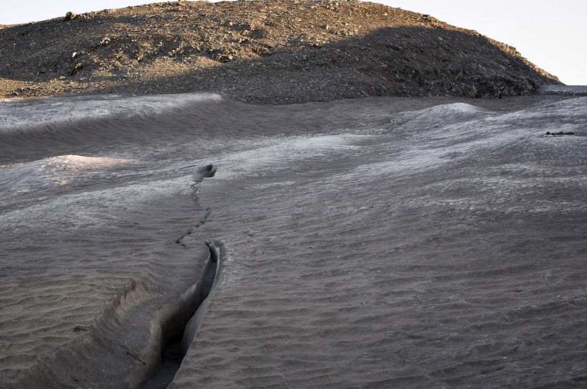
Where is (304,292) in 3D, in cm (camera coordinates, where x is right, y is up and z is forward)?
(14, -120, 797)

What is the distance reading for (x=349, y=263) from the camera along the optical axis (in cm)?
868

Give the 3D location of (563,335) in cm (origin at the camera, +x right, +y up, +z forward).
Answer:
(250, -131, 618)

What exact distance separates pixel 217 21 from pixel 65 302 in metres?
28.9

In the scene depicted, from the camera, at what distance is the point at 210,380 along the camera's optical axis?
619 cm

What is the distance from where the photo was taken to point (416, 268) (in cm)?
814

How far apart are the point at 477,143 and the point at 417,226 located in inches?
204

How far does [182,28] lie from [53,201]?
22680 mm

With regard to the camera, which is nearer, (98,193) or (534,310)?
(534,310)

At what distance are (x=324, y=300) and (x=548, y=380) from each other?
111 inches

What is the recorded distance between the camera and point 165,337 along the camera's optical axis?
822 centimetres

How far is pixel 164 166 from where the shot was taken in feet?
56.4

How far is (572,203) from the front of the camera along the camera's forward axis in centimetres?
952

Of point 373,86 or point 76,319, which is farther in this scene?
point 373,86

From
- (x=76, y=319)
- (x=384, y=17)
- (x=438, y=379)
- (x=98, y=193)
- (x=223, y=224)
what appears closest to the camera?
(x=438, y=379)

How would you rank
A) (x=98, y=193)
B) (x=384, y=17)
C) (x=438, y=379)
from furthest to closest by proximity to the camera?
(x=384, y=17) > (x=98, y=193) > (x=438, y=379)

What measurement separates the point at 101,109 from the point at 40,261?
1475 cm

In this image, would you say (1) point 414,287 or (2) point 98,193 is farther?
(2) point 98,193

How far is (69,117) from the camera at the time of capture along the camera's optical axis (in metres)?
22.3

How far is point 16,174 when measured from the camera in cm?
1595

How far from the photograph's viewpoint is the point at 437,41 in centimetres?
3676

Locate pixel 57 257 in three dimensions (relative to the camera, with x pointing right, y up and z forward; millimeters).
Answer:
(-3552, -949, 9597)

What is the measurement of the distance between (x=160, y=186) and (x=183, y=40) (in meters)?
20.3
